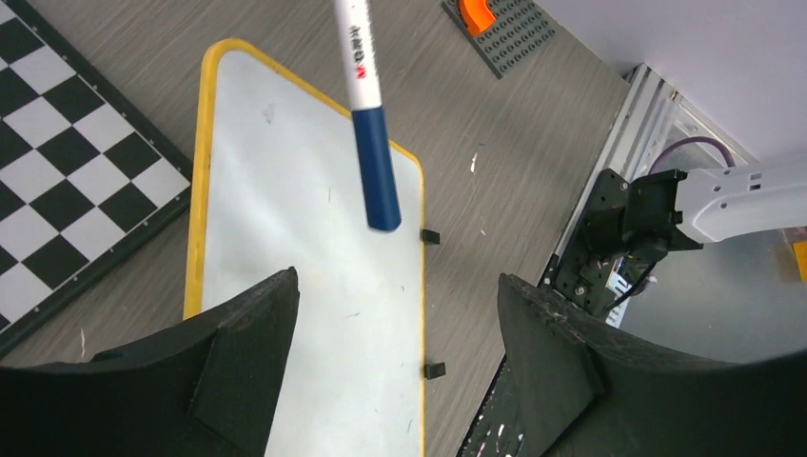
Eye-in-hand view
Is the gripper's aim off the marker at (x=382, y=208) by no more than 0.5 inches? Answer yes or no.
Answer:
No
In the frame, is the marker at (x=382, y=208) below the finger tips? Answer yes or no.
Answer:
No.
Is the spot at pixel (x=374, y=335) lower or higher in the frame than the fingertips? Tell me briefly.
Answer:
In the frame, the spot at pixel (x=374, y=335) appears lower than the fingertips.
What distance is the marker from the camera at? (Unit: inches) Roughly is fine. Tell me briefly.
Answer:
6 inches, roughly.
